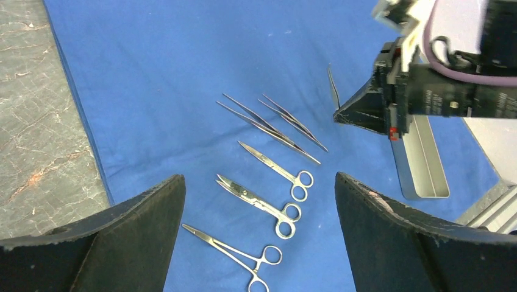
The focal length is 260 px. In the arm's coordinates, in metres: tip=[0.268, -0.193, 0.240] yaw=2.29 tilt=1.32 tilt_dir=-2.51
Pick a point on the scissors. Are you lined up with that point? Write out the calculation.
Scissors: pixel (214, 243)
Spot straight below the gripper: (203, 227)
Gap right in the picture ≈ 0.015 m
Gap up in the picture ≈ -0.020 m
Picture right, in the arm's axes = (cos(yaw), sin(yaw)) = (cos(2.29), sin(2.29)) = (-0.659, 0.752)
Picture up, in the arm's axes = (-sin(yaw), cos(yaw)) = (-0.752, -0.659)
Move = gap right × picture right + gap up × picture up = 0.015 × (-0.659, 0.752) + (-0.020) × (-0.752, -0.659) = (0.005, 0.024) m
New position = tip + move = (0.268, -0.193) + (0.005, 0.024) = (0.273, -0.169) m
Distance to move = √(0.005² + 0.024²) = 0.025 m
Lined up (within 0.02 m)? 0.025 ≥ 0.02, so no
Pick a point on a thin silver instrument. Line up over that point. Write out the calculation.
Thin silver instrument: pixel (295, 179)
Spot straight below the gripper: (203, 227)
Gap right in the picture ≈ 0.134 m
Gap up in the picture ≈ 0.075 m
Picture right, in the arm's axes = (cos(yaw), sin(yaw)) = (cos(2.29), sin(2.29)) = (-0.659, 0.752)
Picture up, in the arm's axes = (-sin(yaw), cos(yaw)) = (-0.752, -0.659)
Move = gap right × picture right + gap up × picture up = 0.134 × (-0.659, 0.752) + 0.075 × (-0.752, -0.659) = (-0.145, 0.051) m
New position = tip + move = (0.268, -0.193) + (-0.145, 0.051) = (0.123, -0.142) m
Distance to move = √((-0.145)² + 0.051²) = 0.154 m
Already lined up (within 0.02 m)? 0.154 ≥ 0.02, so no
